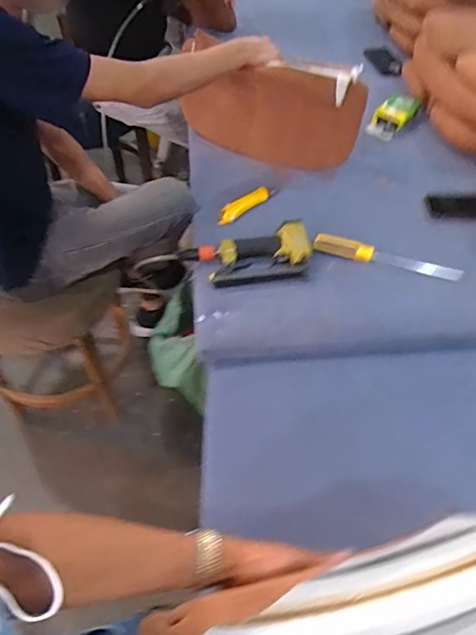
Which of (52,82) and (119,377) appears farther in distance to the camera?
(119,377)

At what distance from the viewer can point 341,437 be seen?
0.836 m

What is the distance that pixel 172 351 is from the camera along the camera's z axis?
3.471 ft

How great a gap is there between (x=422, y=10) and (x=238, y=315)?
1179 mm

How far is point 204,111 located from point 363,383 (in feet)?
2.361

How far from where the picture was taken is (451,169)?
109.9 centimetres

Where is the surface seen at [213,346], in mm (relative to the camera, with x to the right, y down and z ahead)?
(-43, 51, 852)

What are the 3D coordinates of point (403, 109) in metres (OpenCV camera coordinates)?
(0.425, -0.532, 1.241)

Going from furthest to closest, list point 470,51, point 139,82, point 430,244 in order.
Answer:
1. point 470,51
2. point 430,244
3. point 139,82

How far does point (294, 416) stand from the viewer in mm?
840

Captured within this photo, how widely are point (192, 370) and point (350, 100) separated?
2.171ft

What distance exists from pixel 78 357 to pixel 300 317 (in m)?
1.156

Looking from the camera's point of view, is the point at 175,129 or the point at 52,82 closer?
the point at 52,82

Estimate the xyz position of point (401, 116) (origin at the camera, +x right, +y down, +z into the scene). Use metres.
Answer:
(0.416, -0.509, 1.230)

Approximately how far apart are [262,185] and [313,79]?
23.1 cm

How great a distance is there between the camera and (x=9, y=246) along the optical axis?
190.2 centimetres

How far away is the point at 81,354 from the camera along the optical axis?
174.9cm

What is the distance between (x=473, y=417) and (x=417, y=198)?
49.3 cm

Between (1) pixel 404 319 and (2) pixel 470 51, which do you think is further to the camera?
(2) pixel 470 51

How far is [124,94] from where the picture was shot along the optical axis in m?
0.851

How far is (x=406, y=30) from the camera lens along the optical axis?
147.1cm

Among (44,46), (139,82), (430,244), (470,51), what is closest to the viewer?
(44,46)

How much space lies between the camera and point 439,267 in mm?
930
